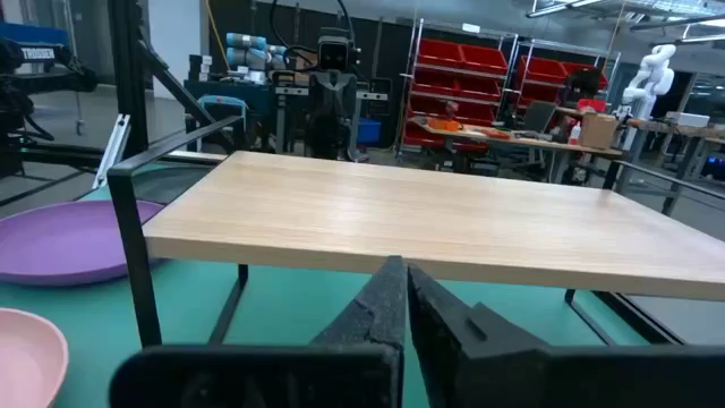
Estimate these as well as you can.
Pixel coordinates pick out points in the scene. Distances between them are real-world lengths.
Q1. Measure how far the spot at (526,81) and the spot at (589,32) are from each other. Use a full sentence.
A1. The actual distance between the spot at (526,81) and the spot at (589,32) is close to 3.2 feet.

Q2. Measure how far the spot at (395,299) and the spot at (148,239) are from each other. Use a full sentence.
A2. The actual distance between the spot at (395,299) and the spot at (148,239) is close to 0.5 feet.

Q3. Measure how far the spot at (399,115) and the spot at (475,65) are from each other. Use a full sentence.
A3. The actual distance between the spot at (399,115) and the spot at (475,65) is close to 3.0 feet.

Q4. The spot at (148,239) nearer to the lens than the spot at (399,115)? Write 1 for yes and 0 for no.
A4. 1

